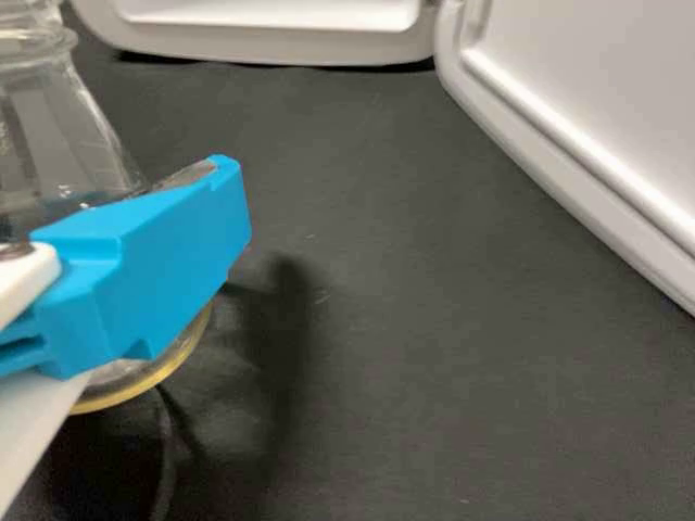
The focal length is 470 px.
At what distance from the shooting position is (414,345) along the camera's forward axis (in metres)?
0.20

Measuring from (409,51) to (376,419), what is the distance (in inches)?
10.71

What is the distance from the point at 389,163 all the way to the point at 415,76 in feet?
0.34

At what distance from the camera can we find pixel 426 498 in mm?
159

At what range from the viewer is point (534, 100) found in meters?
0.26

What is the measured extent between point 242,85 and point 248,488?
0.27 m

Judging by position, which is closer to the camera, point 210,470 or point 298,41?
point 210,470

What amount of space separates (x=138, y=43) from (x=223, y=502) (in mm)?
339

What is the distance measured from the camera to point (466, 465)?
0.545ft

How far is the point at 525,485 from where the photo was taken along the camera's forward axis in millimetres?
162

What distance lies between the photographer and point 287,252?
0.23 metres

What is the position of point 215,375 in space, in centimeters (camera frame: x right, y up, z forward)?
(-5.1, -4.5, 18.9)

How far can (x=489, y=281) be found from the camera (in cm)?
21.9

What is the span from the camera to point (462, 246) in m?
0.23

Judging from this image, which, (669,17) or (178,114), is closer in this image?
(669,17)

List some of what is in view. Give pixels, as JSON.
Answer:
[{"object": "flask", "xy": [54, 142]}]

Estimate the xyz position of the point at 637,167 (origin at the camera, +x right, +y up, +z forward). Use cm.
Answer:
(13.1, 4.2, 21.2)

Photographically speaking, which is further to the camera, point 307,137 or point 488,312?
point 307,137
